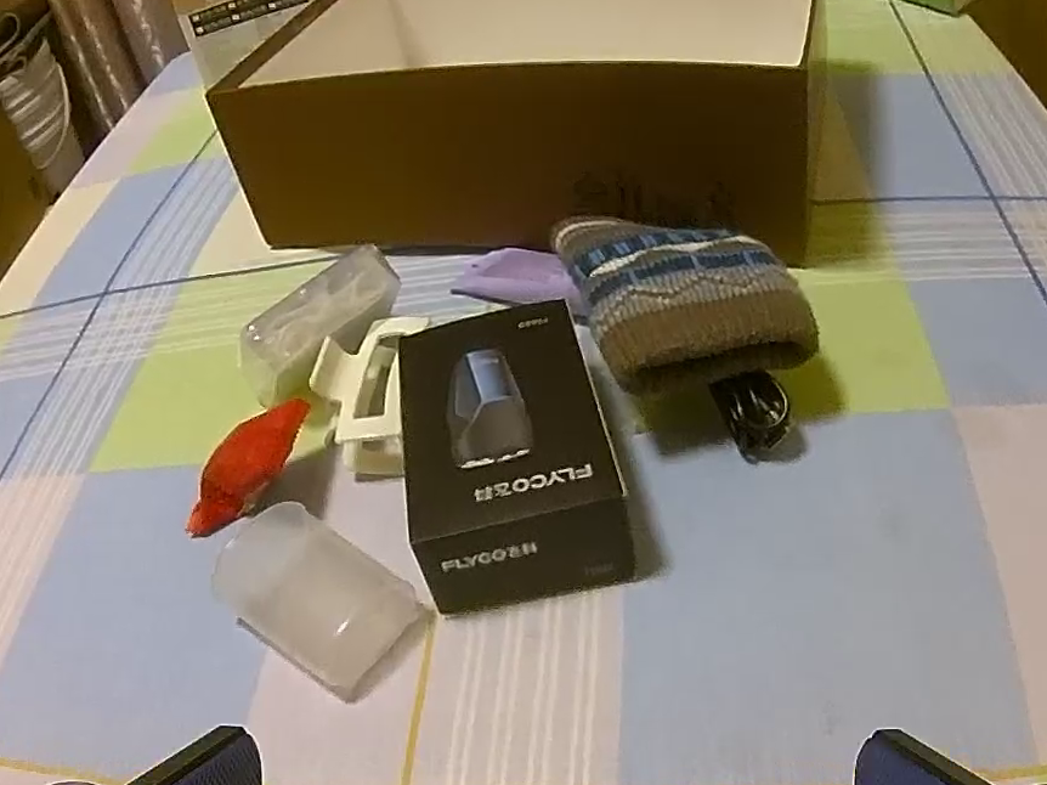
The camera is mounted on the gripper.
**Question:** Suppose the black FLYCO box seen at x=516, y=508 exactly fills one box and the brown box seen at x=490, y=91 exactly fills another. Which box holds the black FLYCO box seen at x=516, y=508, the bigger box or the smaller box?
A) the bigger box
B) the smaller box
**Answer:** B

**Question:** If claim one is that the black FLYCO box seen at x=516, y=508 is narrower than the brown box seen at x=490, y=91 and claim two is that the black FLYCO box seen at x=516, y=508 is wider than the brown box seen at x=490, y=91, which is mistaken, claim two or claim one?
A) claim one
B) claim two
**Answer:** B

